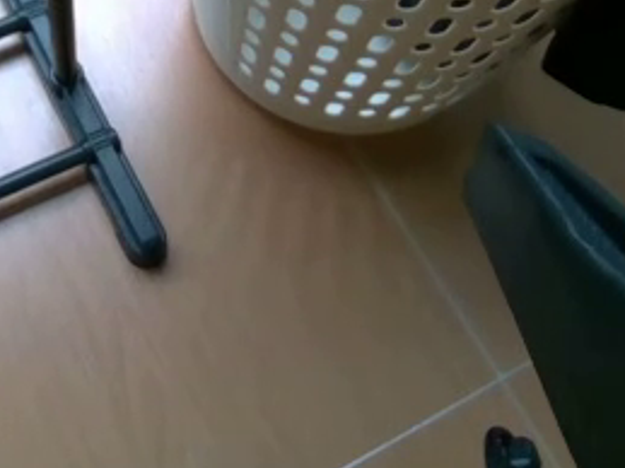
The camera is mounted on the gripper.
Input: What's the range from the camera to pixel (143, 449)? Answer in centimeters.
Output: 64.0 cm
Input: What's the range from the camera to pixel (104, 170)? Answer in centimeters.
Output: 67.1 cm
Input: What's the range from the camera to pixel (317, 100)? Answer in centimeters.
Output: 68.5 cm
Input: What's the range from the camera to pixel (71, 425)? Answer in centimeters.
Output: 62.8 cm
Input: What's the range from the camera to pixel (97, 392)? Answer in centimeters.
Output: 64.3 cm
Input: What's the range from the camera to pixel (491, 360)? Answer in centimeters.
Output: 75.0 cm
Input: How far is pixel (372, 90) from where the picture was taken? Answer in centimeters.
Output: 65.6 cm
